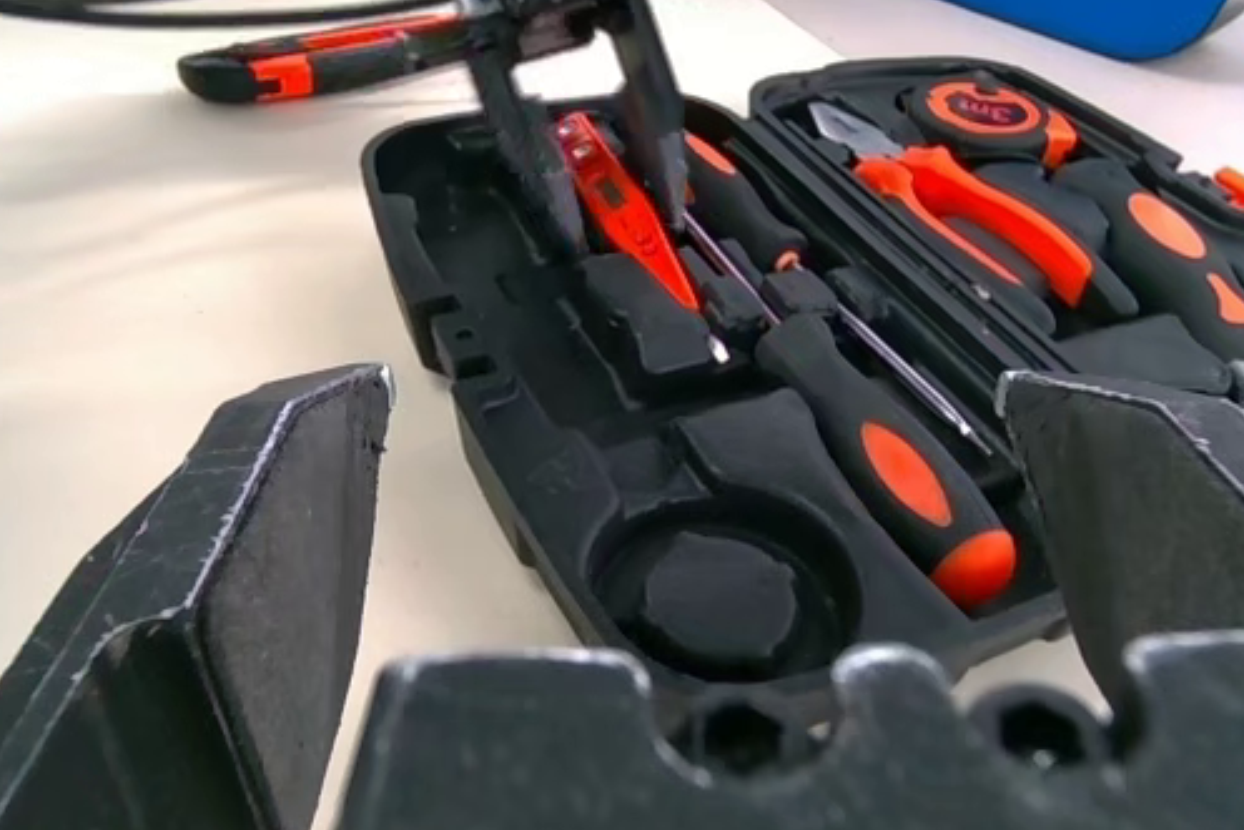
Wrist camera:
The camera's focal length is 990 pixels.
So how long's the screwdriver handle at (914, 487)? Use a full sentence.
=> Along its longest axis, the screwdriver handle at (914, 487) measures 0.092 meters.
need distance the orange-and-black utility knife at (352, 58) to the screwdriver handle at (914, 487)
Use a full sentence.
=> The segment joining the orange-and-black utility knife at (352, 58) and the screwdriver handle at (914, 487) has a length of 0.312 meters.
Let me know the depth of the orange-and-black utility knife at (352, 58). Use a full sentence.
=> The orange-and-black utility knife at (352, 58) appears at a camera distance of 0.422 meters.
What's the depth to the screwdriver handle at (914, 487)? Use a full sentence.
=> The screwdriver handle at (914, 487) appears at a camera distance of 0.231 meters.
